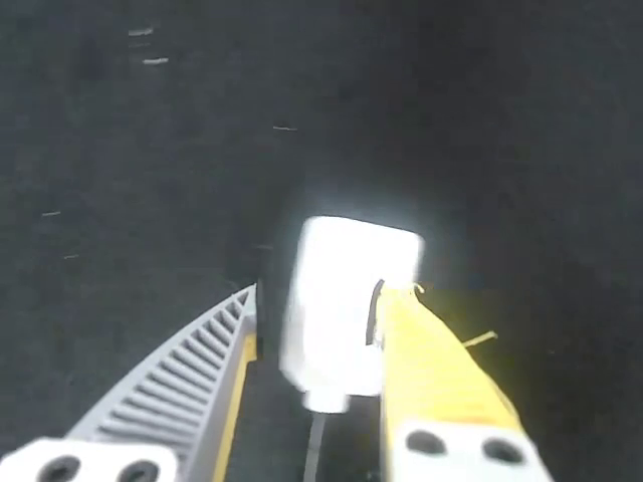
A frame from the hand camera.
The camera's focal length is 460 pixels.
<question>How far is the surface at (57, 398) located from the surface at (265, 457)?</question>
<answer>Approximately 65 mm.</answer>
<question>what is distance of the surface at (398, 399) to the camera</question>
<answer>Approximately 88 mm.</answer>
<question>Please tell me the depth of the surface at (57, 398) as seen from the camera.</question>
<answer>Approximately 137 mm.</answer>
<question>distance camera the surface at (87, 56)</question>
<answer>Approximately 142 mm.</answer>
